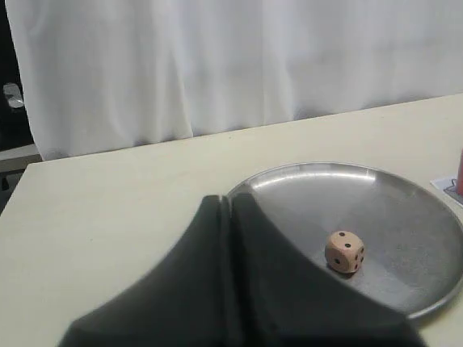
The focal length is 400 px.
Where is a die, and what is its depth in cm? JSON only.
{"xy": [344, 252], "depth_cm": 36.8}
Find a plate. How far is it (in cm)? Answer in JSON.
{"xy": [423, 303], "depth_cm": 33.7}
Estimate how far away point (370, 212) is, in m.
0.457
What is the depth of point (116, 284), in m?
0.395
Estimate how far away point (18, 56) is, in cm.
59.2
